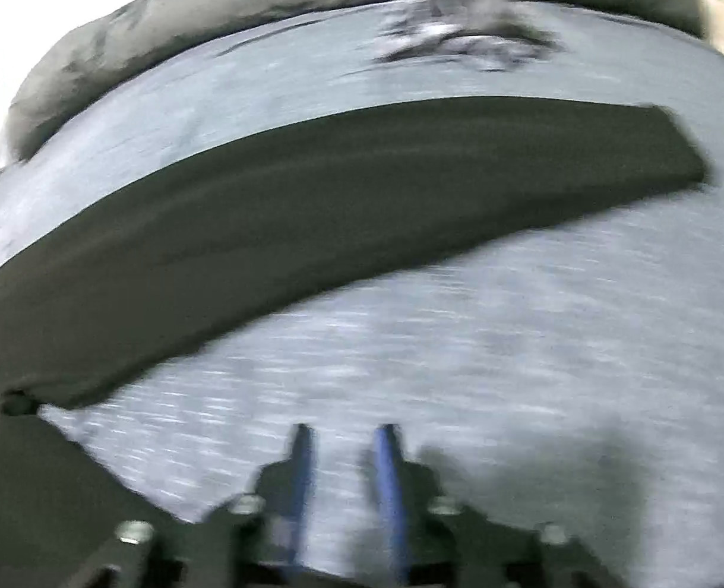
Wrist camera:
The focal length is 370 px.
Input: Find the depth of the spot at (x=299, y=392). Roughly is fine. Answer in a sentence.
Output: Measured from the camera, the spot at (x=299, y=392) is 18 centimetres away.
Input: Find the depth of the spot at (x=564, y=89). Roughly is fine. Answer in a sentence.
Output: Measured from the camera, the spot at (x=564, y=89) is 29 centimetres away.
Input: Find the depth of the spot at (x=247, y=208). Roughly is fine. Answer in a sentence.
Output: Measured from the camera, the spot at (x=247, y=208) is 24 centimetres away.
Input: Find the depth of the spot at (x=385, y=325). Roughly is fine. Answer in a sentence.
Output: Measured from the camera, the spot at (x=385, y=325) is 19 centimetres away.
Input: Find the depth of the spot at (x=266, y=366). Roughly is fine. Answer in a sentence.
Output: Measured from the camera, the spot at (x=266, y=366) is 19 centimetres away.
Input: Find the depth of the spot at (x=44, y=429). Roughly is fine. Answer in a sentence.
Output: Measured from the camera, the spot at (x=44, y=429) is 18 centimetres away.
